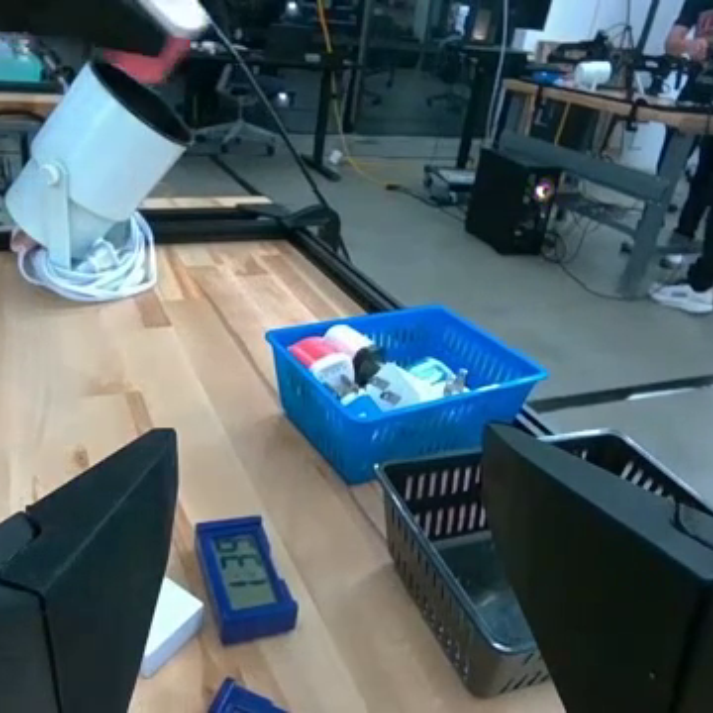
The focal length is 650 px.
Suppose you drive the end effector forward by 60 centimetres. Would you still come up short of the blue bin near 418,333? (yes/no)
no
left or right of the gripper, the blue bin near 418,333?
right
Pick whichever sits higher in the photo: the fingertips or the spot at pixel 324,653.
the fingertips
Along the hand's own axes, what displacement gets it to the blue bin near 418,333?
right by 9.1 centimetres / down by 9.9 centimetres / forward by 36.6 centimetres
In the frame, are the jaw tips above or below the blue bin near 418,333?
below
